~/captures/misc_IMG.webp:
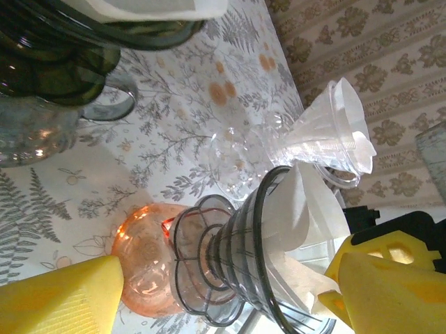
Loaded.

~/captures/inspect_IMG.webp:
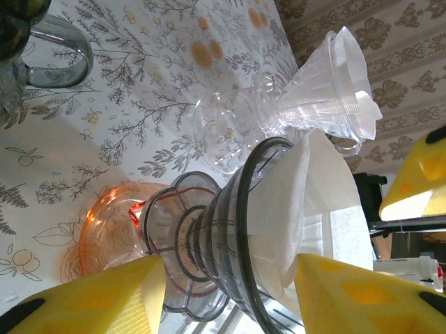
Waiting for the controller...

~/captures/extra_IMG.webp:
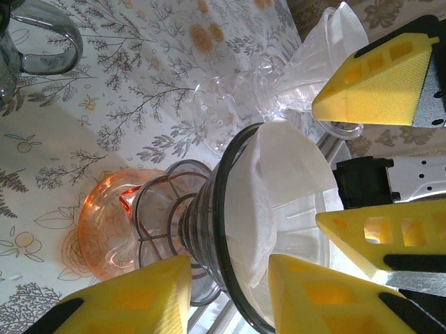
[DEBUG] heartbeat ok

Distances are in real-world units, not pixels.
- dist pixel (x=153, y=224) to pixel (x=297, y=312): 0.121 meters
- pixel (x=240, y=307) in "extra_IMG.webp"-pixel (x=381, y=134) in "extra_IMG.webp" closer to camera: pixel (x=240, y=307) in "extra_IMG.webp"
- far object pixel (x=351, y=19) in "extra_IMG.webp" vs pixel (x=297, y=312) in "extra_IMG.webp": pixel (x=351, y=19) in "extra_IMG.webp"
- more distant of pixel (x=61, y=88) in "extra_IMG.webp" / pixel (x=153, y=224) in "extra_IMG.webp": pixel (x=61, y=88) in "extra_IMG.webp"
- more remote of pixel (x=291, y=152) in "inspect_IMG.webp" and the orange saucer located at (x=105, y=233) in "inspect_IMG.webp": the orange saucer located at (x=105, y=233) in "inspect_IMG.webp"
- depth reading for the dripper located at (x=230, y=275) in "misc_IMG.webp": 0.164 meters
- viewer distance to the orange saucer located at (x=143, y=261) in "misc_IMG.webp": 0.260 meters
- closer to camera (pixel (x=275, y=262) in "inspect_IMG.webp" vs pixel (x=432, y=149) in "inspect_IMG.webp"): pixel (x=275, y=262) in "inspect_IMG.webp"
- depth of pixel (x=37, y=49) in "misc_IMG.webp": 0.134 meters
